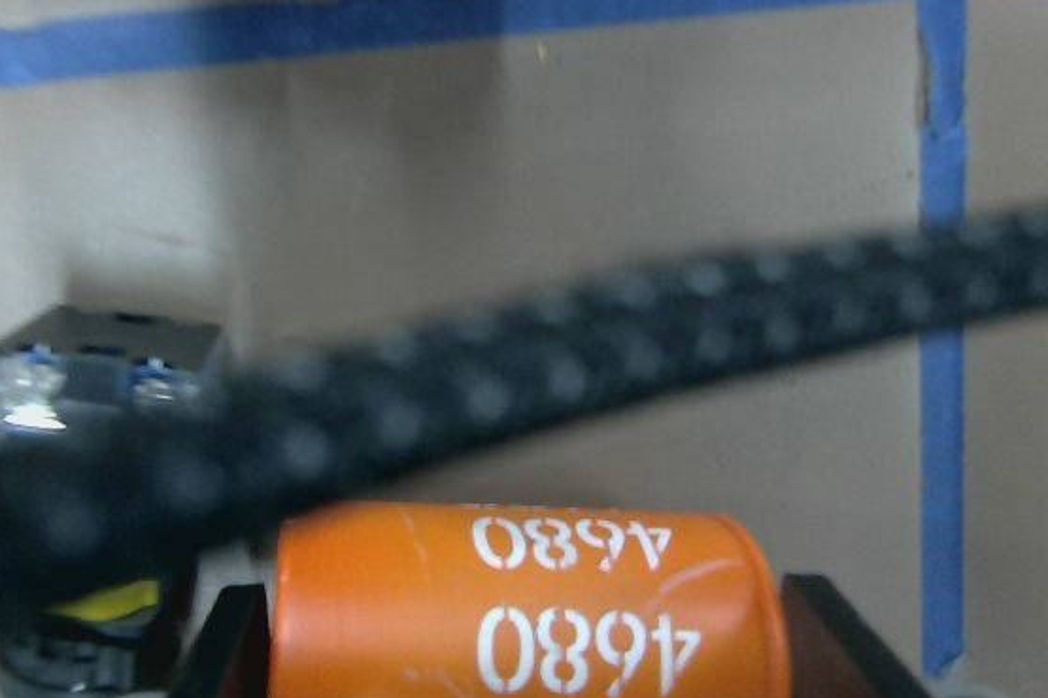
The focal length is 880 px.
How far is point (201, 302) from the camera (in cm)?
16.0
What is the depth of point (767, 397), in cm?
17.9
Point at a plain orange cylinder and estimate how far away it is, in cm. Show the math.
Pixel: (433, 621)
Edge pixels: (274, 621), (782, 621)
Size in the image = 782 - 274 = 508 px
Actual size ≈ 7.7 cm
Depth = focal length * actual size / size in the image = 880 * 7.7 / 508 = 13.3 cm
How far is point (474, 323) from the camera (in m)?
0.167
